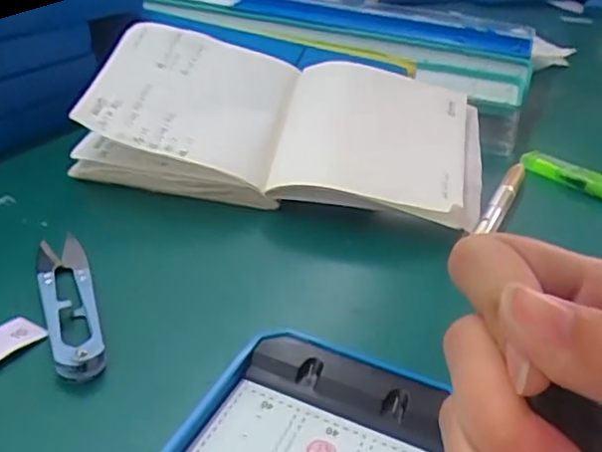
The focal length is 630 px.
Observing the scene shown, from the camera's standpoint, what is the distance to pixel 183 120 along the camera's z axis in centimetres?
38.7

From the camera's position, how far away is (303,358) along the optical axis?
0.24m

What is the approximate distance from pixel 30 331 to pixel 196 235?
0.12m

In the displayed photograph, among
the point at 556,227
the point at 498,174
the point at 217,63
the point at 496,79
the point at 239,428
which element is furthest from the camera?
the point at 556,227

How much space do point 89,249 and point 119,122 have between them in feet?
0.25

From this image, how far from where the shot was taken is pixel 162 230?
1.199 feet

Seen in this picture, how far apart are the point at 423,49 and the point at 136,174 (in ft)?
1.07

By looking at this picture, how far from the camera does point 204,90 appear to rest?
40.8 cm

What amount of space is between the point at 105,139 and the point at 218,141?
0.07m

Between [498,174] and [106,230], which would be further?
[498,174]

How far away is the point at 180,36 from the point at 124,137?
12.2 cm

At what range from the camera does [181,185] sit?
0.37 m

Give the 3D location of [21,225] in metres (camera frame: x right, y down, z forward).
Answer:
(-0.152, 0.000, 0.339)

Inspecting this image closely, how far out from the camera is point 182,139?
37.6 cm

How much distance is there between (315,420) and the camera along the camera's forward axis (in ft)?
0.75

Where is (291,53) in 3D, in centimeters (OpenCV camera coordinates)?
(-0.8, -13.9, 50.3)

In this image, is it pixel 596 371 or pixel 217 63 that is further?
pixel 217 63

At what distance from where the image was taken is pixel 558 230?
82.6cm

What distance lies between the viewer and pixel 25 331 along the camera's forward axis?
0.847 feet

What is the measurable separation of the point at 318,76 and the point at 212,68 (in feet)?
0.25

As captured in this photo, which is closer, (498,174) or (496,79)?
(498,174)

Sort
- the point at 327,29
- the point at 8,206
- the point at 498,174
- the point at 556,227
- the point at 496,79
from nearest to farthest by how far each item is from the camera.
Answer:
the point at 8,206
the point at 498,174
the point at 496,79
the point at 327,29
the point at 556,227

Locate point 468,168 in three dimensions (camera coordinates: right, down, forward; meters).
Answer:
(0.104, -0.035, 0.388)
